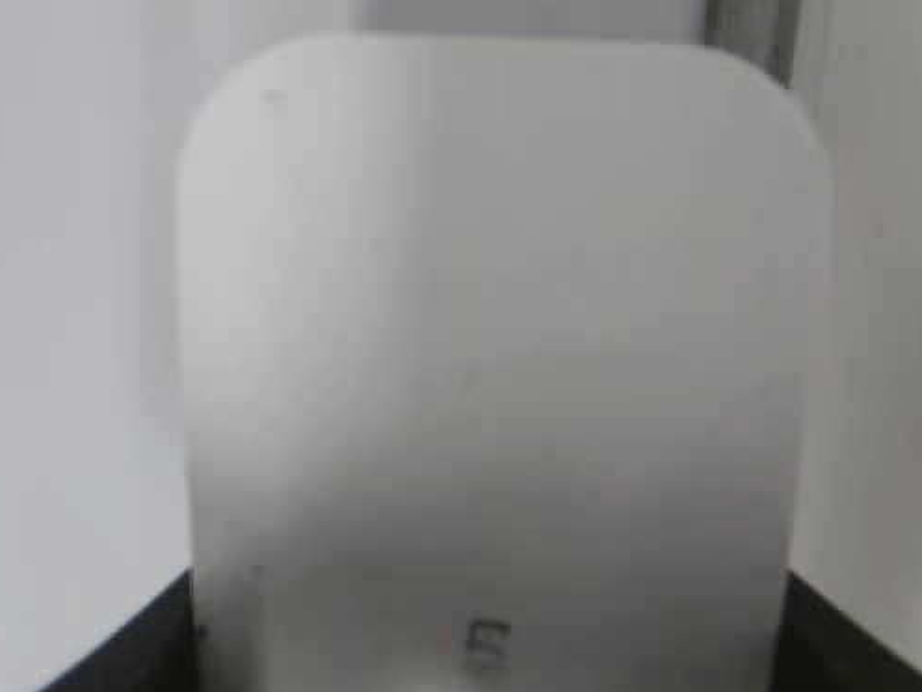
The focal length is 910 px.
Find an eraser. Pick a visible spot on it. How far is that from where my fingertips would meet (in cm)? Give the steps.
Where the fingertips would meet: at (476, 604), depth ≈ 12.1 cm
Eraser: at (500, 412), depth ≈ 8.5 cm
Ahead = object depth − fingertip depth = 8.5 − 12.1 = -3.6 cm
Right of the fingertips ≈ 0.3 cm
Down from the fingertips ≈ -2.6 cm
Total distance = √(ahead² + right² + down²) = √((-3.6)² + 0.3² + (-2.6)²) = 4.5 cm
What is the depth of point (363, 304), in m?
0.08
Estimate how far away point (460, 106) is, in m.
0.08
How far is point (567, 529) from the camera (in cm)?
8.7
